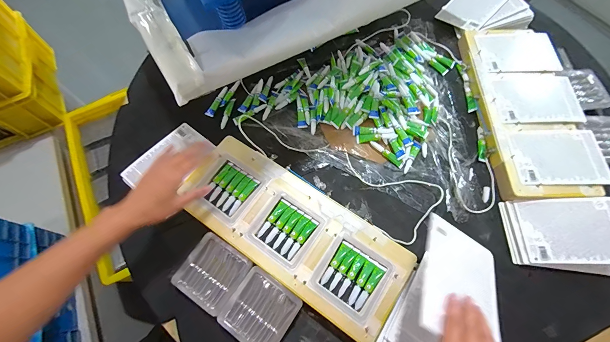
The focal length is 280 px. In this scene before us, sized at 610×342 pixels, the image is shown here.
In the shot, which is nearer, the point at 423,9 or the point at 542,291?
the point at 542,291

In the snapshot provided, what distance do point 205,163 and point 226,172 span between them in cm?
4.6

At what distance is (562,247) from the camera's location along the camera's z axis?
49.0cm

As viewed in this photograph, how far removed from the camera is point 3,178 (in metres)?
0.83

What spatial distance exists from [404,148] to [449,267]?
0.873ft

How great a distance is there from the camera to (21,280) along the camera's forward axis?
1.067 ft

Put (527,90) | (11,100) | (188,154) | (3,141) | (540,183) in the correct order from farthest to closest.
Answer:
(3,141), (11,100), (527,90), (540,183), (188,154)

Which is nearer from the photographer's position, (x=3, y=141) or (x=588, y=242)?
(x=588, y=242)

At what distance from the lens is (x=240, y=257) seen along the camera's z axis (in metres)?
0.50

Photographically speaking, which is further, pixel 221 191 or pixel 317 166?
pixel 317 166

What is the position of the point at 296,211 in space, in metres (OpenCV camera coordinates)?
(-0.016, 0.075, 0.519)

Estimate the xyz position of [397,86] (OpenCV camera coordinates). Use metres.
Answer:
(0.208, -0.192, 0.639)

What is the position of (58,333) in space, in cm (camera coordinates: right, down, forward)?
(-52.0, 34.4, 59.4)

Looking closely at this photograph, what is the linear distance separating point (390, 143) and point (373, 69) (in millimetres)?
187

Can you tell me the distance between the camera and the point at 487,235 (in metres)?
0.53

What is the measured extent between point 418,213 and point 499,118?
0.27 meters

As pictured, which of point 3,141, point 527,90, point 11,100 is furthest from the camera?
point 3,141

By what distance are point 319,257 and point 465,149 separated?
0.39 m

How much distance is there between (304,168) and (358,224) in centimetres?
16.4

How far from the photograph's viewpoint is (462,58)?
2.238ft

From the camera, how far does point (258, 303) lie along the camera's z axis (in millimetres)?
468

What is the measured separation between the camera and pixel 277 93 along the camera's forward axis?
0.66 m

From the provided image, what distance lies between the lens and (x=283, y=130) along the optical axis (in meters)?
0.62
